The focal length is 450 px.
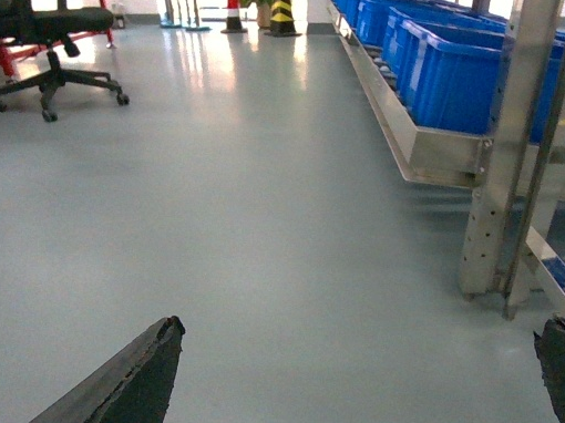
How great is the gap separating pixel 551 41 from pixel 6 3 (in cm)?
226.5

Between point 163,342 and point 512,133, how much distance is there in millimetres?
786

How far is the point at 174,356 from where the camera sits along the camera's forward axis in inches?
4.01

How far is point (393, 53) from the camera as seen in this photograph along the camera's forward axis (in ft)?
4.213

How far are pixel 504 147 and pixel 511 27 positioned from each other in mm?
195

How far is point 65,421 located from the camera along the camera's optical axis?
2.83 inches

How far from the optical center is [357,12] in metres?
2.025

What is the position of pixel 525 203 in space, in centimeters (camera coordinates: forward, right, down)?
(80.6, 45.9, -1.6)

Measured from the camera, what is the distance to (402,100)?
3.360 ft

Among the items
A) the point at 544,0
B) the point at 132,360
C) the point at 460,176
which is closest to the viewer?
the point at 132,360

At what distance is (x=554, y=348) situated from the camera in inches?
3.43

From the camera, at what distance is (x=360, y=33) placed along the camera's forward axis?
5.777 ft

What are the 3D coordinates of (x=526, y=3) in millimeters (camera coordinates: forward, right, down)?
(643, 362, -309)

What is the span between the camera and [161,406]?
94 millimetres

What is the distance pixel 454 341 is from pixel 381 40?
118.2 cm

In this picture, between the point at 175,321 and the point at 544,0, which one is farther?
the point at 544,0

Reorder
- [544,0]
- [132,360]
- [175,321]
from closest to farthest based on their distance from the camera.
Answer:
[132,360], [175,321], [544,0]

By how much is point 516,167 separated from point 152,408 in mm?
819

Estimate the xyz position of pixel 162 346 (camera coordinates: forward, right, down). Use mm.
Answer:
(94, -25, 28)

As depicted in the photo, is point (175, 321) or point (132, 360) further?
point (175, 321)

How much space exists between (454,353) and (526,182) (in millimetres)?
360

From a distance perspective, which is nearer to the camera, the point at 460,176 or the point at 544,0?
the point at 544,0

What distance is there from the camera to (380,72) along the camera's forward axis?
4.006ft
